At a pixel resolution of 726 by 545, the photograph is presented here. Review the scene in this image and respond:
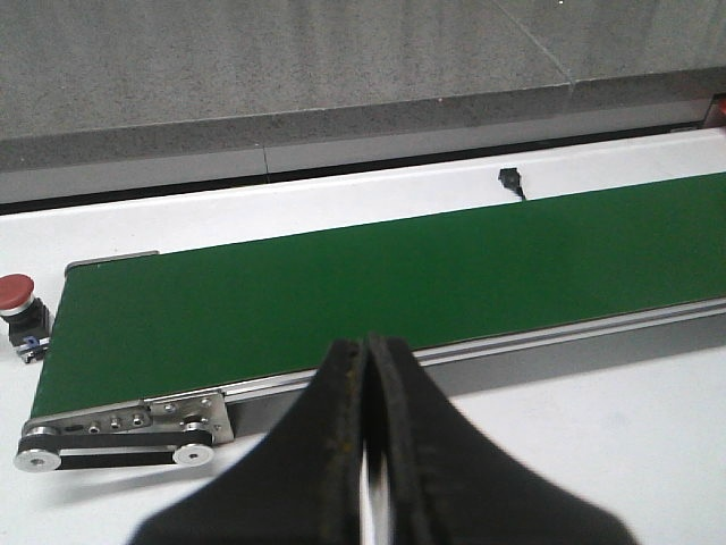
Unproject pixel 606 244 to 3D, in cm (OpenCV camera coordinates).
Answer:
(21.1, -0.2, 48.7)

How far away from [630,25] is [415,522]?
2.863ft

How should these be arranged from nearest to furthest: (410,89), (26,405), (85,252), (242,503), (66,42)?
(242,503)
(26,405)
(85,252)
(410,89)
(66,42)

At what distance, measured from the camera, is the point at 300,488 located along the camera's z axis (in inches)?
2.56

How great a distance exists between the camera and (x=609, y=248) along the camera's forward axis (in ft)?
1.586

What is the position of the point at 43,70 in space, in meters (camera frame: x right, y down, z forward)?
(-0.402, -0.221, 0.703)

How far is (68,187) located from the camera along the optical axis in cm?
65.0

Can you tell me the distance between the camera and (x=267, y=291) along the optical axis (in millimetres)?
458

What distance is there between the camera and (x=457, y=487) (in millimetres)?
66

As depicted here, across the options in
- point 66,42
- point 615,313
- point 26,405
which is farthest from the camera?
point 66,42

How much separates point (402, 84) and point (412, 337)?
35.7 cm

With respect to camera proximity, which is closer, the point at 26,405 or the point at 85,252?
the point at 26,405

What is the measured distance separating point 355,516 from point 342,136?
0.615 metres

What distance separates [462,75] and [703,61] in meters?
0.300

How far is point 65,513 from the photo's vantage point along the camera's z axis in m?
0.398

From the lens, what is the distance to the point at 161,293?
0.460 m

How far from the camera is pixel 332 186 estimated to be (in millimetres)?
677

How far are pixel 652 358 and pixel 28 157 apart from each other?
2.147 ft

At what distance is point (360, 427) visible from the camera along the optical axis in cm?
9.1

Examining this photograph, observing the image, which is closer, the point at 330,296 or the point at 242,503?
the point at 242,503

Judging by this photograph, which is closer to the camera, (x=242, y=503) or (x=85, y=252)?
(x=242, y=503)

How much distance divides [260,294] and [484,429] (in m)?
0.209

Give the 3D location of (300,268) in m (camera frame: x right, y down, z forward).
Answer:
(-0.055, 0.018, 0.477)
